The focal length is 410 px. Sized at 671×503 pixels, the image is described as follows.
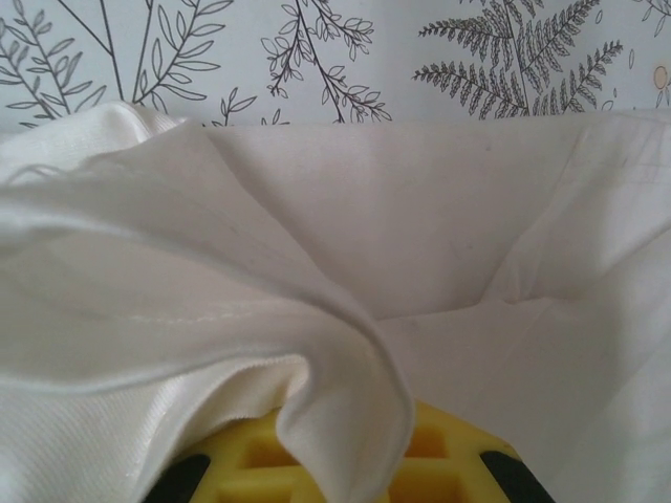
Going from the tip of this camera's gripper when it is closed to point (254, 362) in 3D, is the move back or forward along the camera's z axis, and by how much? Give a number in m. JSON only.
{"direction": "back", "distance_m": 0.026}

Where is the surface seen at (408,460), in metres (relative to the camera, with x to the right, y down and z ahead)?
(0.010, 0.031, 0.061)

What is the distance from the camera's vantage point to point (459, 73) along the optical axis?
0.414ft

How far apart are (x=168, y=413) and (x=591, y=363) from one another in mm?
132

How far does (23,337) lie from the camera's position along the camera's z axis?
69 mm

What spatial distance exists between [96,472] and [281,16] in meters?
0.11

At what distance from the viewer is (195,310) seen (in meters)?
0.07

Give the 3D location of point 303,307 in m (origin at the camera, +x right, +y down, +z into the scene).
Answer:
(-0.006, 0.010, 0.074)

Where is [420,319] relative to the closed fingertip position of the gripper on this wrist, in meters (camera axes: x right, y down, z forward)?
(0.023, -0.016, 0.026)

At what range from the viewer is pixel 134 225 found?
0.237 feet

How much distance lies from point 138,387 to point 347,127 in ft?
0.27

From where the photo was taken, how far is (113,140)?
0.274ft

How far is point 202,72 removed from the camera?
0.324 ft

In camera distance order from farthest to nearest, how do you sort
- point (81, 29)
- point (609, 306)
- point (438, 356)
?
point (609, 306)
point (438, 356)
point (81, 29)

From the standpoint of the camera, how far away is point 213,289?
0.247 ft

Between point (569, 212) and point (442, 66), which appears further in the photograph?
point (569, 212)

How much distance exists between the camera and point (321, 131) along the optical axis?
4.37 inches

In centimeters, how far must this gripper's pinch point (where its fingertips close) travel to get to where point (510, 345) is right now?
5.9

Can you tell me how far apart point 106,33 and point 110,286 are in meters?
0.06

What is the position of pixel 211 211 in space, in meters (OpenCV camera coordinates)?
(-0.025, -0.008, 0.082)

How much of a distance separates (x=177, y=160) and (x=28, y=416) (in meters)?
0.05

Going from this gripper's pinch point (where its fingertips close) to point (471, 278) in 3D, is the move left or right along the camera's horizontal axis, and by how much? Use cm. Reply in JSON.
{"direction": "right", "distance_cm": 4.1}

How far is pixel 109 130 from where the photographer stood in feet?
0.27

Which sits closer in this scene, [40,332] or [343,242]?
[40,332]

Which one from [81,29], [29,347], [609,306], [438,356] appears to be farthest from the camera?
[609,306]

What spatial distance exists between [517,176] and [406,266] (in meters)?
0.05

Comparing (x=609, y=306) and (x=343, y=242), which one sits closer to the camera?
(x=343, y=242)
